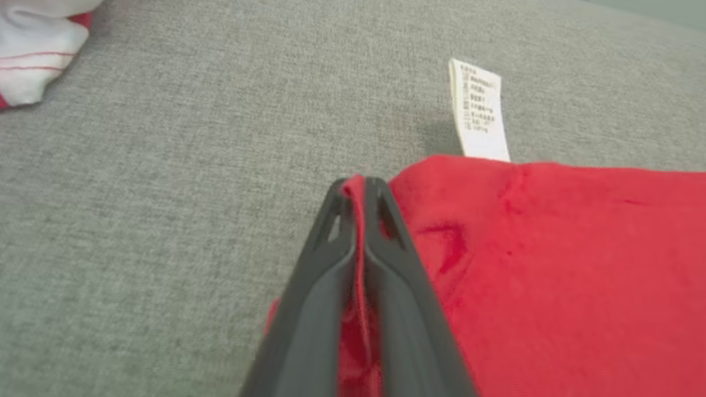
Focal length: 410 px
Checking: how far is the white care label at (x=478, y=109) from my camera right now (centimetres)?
13.8 centimetres
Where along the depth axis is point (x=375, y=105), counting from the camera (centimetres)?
14.8 centimetres
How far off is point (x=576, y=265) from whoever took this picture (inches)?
4.5 inches
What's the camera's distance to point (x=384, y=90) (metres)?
0.153 metres
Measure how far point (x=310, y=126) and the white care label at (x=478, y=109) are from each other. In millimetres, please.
58 millimetres
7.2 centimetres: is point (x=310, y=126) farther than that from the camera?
yes
